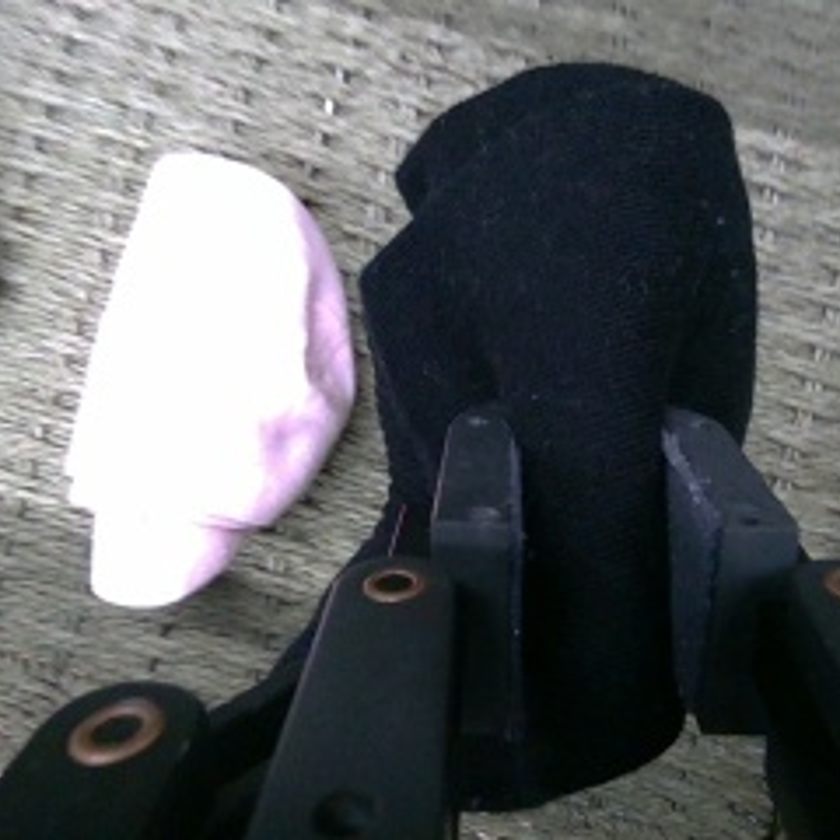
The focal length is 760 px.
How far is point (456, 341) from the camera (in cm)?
11.6
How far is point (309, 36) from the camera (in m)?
0.217
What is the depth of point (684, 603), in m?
0.086
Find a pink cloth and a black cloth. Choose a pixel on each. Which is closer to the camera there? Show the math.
Pink cloth: pixel (218, 393), depth ~ 17.2 cm
Black cloth: pixel (558, 292), depth ~ 9.4 cm
Compare the depths: 9.4 < 17.2
Answer: black cloth
